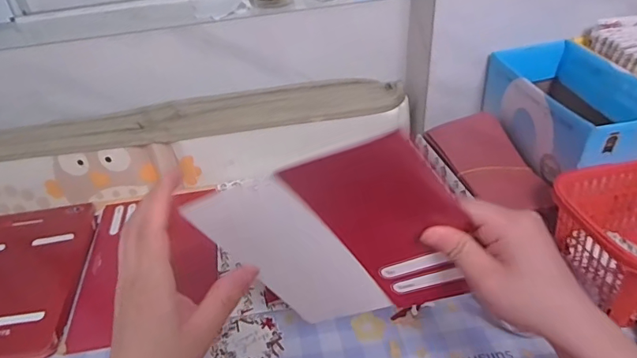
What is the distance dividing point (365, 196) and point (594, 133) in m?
0.333

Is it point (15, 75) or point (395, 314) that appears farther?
point (15, 75)

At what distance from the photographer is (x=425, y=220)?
0.317 metres

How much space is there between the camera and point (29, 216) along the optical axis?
25.72 inches

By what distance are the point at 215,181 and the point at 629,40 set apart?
59.4cm

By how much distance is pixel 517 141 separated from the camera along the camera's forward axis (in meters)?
0.647

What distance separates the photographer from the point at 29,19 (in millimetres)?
776

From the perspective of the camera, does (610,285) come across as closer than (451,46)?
Yes

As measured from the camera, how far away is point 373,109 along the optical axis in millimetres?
691

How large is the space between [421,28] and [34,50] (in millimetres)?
589

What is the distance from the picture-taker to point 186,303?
0.271 m

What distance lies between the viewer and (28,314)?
509 mm

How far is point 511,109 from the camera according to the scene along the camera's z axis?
64.8cm

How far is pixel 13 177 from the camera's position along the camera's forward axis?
2.184ft

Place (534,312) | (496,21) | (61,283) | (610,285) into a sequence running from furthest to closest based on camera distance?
(496,21), (61,283), (610,285), (534,312)

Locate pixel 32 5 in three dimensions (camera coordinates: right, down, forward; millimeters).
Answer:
(-508, -308, 780)

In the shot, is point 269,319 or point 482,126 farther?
point 482,126

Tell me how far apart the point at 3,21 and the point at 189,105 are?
0.364 m

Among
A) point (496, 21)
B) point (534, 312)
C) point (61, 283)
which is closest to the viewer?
point (534, 312)

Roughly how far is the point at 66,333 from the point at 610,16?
823 mm

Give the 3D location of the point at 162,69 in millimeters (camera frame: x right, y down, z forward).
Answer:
(-256, -179, 736)

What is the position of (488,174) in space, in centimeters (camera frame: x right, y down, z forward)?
(20.6, -0.5, 58.6)

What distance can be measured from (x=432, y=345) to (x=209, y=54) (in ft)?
1.696
